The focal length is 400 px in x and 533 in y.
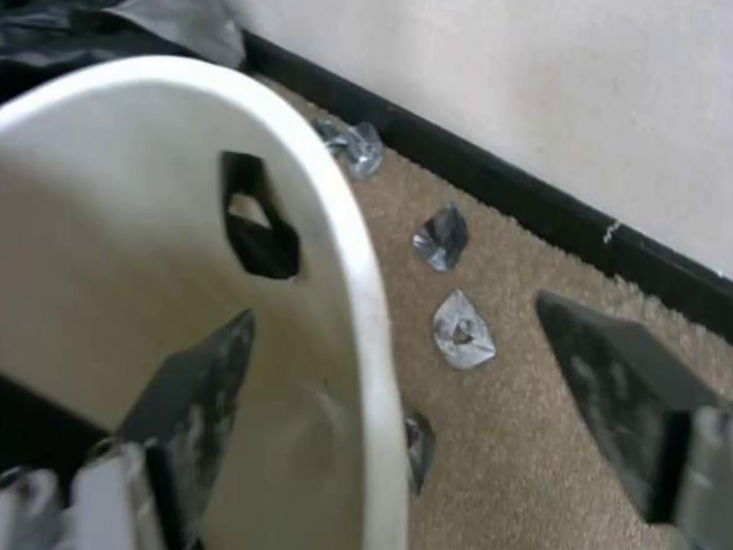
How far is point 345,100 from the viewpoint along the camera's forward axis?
0.48m

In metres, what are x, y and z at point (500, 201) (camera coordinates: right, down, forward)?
(0.145, -0.060, 0.428)

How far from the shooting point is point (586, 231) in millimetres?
388

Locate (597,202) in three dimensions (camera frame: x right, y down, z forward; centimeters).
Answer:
(21.9, -5.1, 37.5)

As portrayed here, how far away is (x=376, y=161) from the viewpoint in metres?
0.47

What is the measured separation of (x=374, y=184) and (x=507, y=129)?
15.1 cm

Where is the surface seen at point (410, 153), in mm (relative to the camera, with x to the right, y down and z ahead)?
(52, -107, 466)

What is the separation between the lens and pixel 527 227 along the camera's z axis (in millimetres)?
424

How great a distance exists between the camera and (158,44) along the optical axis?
46.1 cm

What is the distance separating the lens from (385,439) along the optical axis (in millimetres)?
108

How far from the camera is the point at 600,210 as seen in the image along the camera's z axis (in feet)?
1.24

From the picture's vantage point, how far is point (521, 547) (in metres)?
0.34

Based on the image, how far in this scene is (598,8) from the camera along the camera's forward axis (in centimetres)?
26.5
